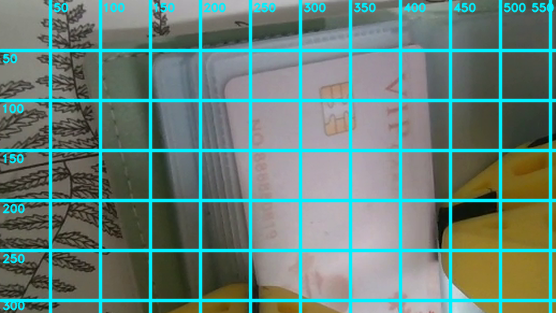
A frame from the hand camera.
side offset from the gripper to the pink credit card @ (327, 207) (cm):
1.8 to the right
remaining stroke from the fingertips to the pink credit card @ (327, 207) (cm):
1.4
